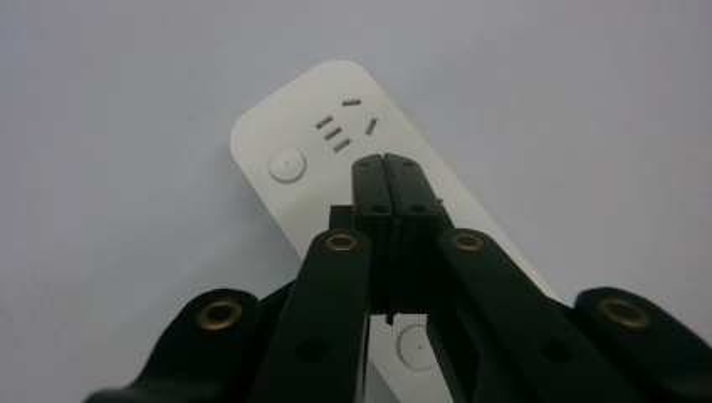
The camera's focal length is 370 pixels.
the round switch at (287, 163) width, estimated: 1.4 cm
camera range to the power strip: 15.1 cm
